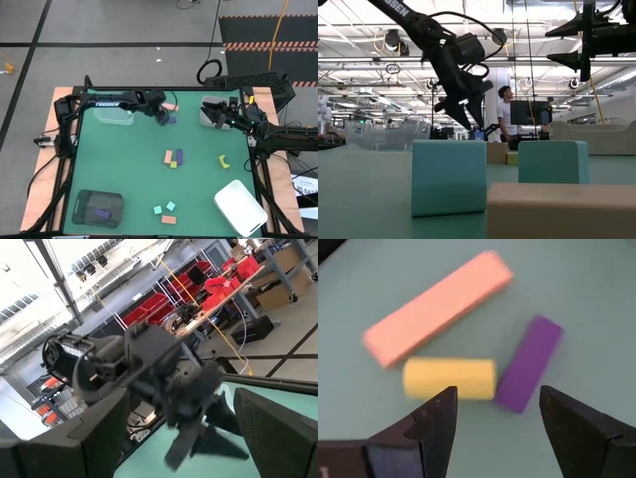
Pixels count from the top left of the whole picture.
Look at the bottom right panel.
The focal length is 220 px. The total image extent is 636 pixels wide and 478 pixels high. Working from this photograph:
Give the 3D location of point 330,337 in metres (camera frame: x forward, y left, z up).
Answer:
(0.165, 0.113, 0.016)

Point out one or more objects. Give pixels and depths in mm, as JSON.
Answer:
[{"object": "salmon-pink bar", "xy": [438, 307], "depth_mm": 161}, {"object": "purple bar", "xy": [529, 362], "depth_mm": 159}, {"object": "yellow-green block", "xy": [449, 377], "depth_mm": 138}]

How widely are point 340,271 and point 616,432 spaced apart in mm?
211

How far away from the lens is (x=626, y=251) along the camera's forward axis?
0.660ft

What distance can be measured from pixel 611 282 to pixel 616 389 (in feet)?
0.320

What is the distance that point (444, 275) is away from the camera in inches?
7.16

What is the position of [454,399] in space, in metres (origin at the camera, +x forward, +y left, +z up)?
(0.092, 0.010, -0.018)

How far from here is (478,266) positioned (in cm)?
16.9

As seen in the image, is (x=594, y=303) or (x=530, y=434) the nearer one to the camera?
(x=530, y=434)

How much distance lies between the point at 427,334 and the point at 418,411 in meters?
0.090

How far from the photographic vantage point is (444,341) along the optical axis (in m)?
0.172

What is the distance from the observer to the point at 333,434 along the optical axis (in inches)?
6.05

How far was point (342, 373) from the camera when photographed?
161mm

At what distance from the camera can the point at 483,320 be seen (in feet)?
0.584

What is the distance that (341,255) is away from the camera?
0.177 meters

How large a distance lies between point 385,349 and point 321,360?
0.053 m

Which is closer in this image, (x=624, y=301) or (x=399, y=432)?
(x=399, y=432)

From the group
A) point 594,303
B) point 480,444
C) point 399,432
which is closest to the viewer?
point 399,432
